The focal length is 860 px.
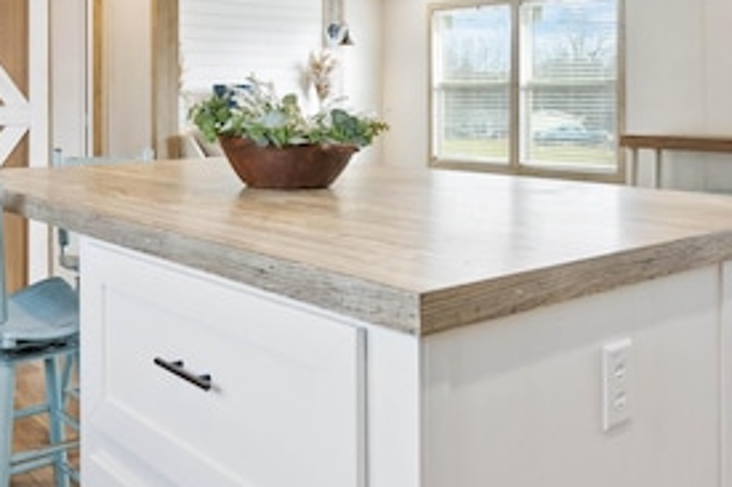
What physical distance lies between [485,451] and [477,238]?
1.16ft

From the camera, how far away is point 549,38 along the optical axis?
27.1 ft

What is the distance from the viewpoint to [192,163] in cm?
284

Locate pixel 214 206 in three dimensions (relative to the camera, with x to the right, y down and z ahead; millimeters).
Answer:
(-303, -73, 1691)

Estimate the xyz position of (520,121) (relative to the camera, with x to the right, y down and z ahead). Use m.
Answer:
(1.40, -1.18, 8.54)

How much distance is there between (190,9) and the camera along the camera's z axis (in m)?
7.55

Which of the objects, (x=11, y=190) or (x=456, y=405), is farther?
(x=11, y=190)

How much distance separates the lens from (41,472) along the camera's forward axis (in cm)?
267

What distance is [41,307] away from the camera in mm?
2111

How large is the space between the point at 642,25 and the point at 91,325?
6.82 meters

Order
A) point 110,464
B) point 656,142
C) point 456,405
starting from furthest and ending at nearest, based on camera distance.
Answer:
point 656,142 → point 110,464 → point 456,405

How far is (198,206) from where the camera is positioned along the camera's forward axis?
5.51 feet

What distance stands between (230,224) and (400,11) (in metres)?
8.12

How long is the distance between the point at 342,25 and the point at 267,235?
306 inches

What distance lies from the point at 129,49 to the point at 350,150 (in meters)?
3.85

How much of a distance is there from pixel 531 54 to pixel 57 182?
6.88 meters

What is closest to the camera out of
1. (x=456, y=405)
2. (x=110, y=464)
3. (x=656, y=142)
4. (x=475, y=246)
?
(x=456, y=405)

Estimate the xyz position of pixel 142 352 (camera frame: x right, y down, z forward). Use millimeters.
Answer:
(-400, 196, 1515)

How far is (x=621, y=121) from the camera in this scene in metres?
7.85

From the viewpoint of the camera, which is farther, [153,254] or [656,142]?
[656,142]

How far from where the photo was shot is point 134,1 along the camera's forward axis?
536cm

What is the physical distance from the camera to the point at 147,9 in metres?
5.22
